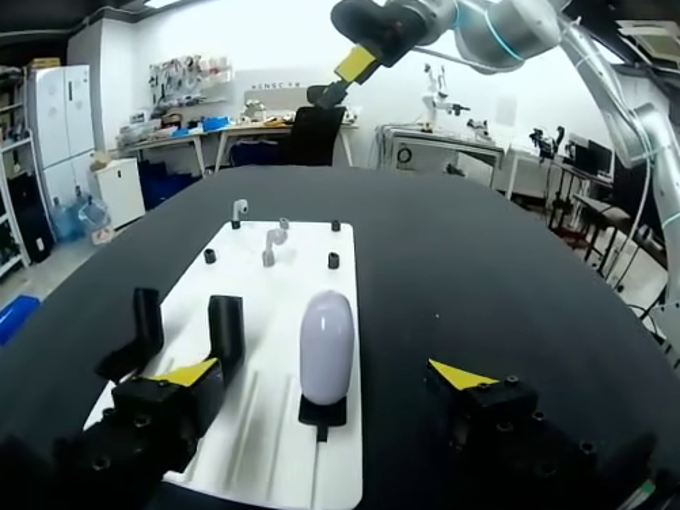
| sensor-to-case seen at (329, 342) distance | 0.4 ft |
| the spot at pixel (301, 132) or the spot at pixel (502, 132) in front | the spot at pixel (301, 132) |
| the spot at pixel (492, 402) depth from viewpoint | 0.2 ft |
| the spot at pixel (116, 90) depth | 7.3 ft |
| the spot at pixel (420, 124) distance from the case seen at (329, 342) | 9.5 ft |
| camera-to-spot at pixel (297, 14) distance | 7.4 ft |
| 3D distance between the spot at pixel (492, 402) and the spot at pixel (301, 132) | 6.8 ft |
